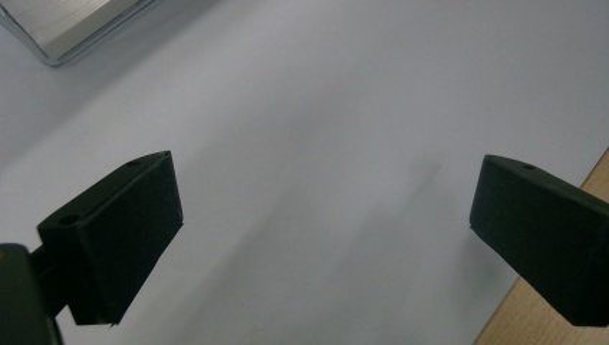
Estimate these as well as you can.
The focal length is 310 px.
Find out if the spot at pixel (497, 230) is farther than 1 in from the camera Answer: Yep.
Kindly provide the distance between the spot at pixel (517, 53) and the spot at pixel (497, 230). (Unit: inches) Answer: Approx. 4.5 in.
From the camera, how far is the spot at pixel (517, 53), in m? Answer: Approx. 0.151 m.
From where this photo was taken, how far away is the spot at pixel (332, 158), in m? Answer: Approx. 0.138 m.
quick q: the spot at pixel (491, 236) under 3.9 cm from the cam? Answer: Nope.
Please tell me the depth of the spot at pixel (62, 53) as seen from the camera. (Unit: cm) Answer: Approx. 18.3 cm.
